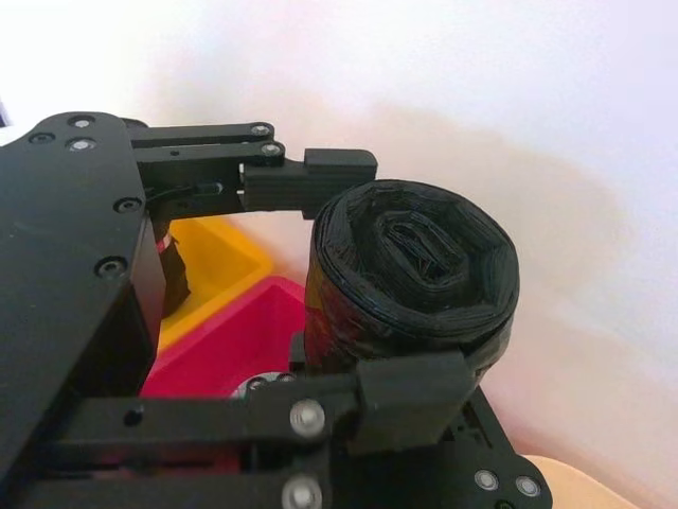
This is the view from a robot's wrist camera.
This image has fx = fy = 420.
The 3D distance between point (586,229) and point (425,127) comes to 3.5 inches.
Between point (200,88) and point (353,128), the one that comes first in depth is point (353,128).
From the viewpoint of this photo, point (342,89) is 9.0 inches away.
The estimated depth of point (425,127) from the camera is 8.3 inches.
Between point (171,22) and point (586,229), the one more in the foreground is point (586,229).
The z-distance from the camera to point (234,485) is 2.5 inches.
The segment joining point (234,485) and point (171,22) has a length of 12.1 inches.
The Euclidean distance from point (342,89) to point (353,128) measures 0.9 inches.
